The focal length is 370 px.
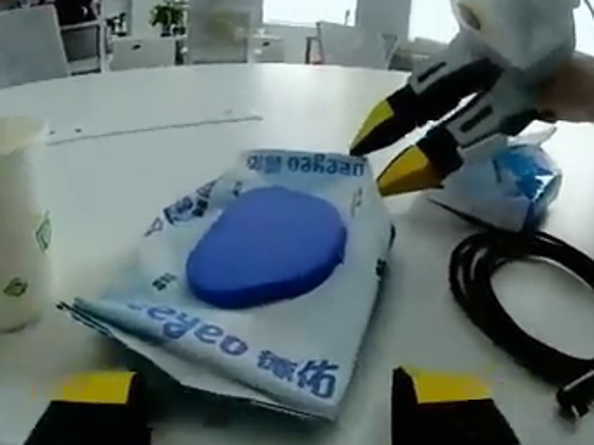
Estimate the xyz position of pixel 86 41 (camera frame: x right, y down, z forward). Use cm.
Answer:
(-143.7, -122.9, 200.7)

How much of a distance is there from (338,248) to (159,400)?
111 mm

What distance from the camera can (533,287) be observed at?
19.6cm

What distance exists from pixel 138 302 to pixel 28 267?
0.173 feet

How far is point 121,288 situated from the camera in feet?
0.488

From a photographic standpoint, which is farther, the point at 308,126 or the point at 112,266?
the point at 308,126

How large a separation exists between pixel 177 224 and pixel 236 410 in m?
0.118

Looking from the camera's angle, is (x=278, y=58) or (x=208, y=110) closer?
(x=208, y=110)

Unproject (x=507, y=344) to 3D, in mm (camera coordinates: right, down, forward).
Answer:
(100, 59, 148)

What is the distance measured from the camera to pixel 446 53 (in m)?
0.235

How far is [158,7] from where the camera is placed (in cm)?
313.9

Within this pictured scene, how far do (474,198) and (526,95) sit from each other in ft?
0.298

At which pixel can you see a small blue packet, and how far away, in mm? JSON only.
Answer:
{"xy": [509, 177], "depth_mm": 238}

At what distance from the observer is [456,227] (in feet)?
0.835

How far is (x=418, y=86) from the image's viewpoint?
245mm

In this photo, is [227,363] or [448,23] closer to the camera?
[227,363]

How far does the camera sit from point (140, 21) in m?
4.602

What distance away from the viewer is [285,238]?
192 mm

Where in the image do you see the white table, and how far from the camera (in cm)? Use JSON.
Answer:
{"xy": [252, 116], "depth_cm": 46.5}

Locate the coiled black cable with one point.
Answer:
(544, 304)
